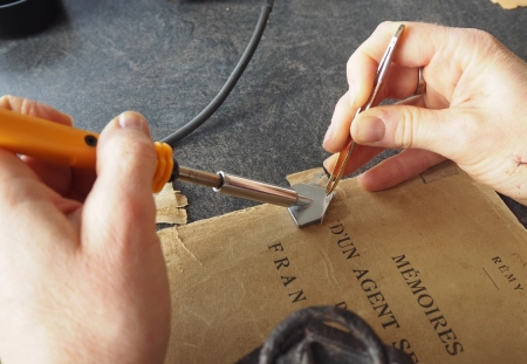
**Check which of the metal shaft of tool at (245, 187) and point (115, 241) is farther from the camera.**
The metal shaft of tool at (245, 187), by depth.

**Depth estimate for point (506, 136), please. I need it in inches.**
The camera is 14.6 in from point (506, 136).

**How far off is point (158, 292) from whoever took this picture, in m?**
The depth is 0.289 m.

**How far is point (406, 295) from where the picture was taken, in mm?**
I'd say 360 mm.

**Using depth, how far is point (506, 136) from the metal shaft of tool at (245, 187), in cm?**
roughly 14.1 cm

